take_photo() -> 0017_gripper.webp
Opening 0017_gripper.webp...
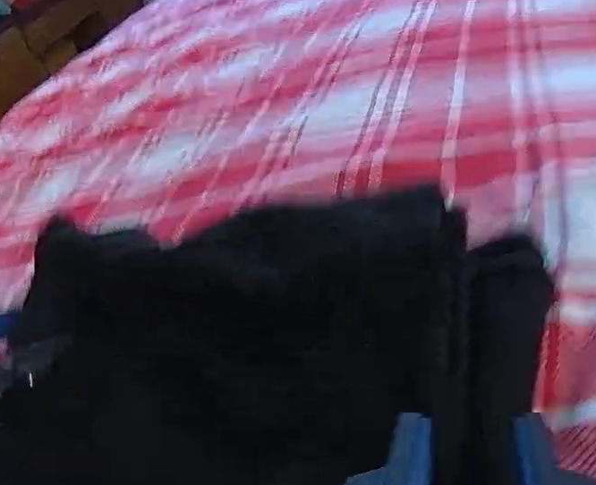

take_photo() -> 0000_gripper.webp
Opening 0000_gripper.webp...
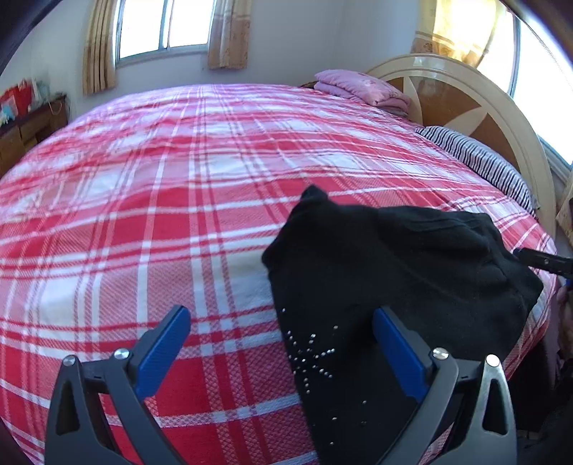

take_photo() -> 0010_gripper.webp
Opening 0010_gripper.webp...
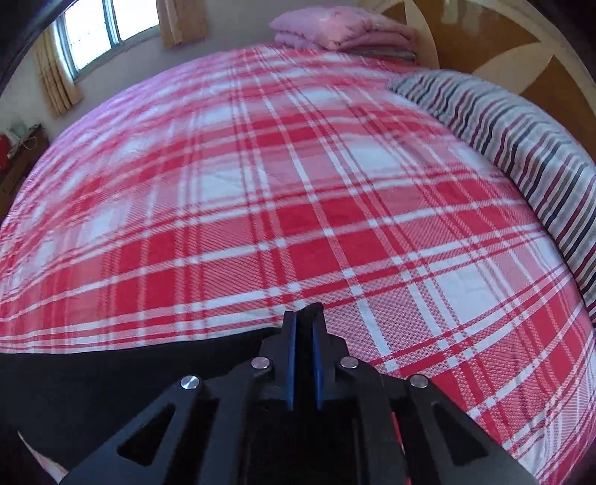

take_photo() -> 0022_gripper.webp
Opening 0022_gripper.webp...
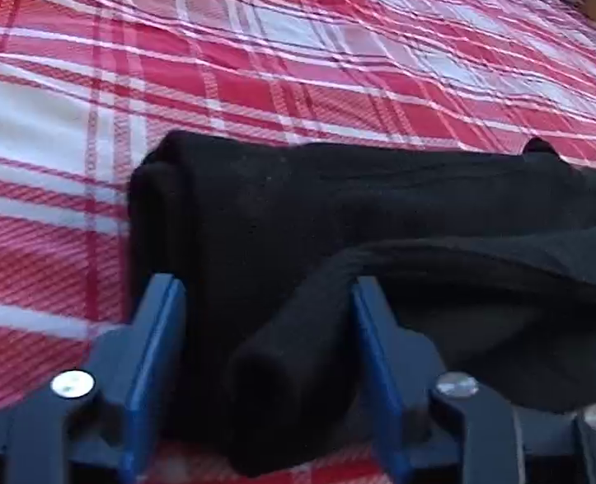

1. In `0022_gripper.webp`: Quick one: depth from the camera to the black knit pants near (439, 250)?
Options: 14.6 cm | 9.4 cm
14.6 cm
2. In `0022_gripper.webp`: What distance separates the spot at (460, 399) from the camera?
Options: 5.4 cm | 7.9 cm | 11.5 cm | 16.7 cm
7.9 cm
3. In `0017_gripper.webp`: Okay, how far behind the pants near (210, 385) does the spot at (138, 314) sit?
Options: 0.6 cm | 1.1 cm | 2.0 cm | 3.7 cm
3.7 cm
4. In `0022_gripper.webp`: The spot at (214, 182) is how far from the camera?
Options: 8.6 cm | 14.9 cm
14.9 cm
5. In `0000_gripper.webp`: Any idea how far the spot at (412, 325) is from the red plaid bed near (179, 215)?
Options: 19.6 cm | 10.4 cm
19.6 cm
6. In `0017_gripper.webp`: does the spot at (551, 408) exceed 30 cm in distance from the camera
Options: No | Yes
No
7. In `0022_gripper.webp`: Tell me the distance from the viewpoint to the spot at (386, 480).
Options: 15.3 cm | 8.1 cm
15.3 cm
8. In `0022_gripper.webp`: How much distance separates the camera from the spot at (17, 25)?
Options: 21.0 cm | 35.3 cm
21.0 cm
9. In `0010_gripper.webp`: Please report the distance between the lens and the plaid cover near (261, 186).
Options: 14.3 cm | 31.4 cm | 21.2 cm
21.2 cm
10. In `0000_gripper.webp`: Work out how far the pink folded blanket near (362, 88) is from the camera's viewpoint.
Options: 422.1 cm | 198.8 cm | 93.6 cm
93.6 cm
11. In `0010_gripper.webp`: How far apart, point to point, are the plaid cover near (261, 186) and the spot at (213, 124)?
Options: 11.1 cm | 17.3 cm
17.3 cm
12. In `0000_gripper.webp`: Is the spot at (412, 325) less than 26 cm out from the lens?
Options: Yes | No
Yes
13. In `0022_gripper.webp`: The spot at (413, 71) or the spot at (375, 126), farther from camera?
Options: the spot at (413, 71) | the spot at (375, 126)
the spot at (413, 71)
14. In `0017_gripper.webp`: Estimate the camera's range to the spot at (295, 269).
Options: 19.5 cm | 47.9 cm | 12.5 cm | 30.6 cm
19.5 cm
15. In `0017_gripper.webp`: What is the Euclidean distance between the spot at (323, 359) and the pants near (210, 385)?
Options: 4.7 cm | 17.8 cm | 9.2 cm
4.7 cm
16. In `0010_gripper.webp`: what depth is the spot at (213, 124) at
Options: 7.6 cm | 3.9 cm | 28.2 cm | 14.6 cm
28.2 cm
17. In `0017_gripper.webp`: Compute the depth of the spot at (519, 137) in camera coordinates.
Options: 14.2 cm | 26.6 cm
26.6 cm
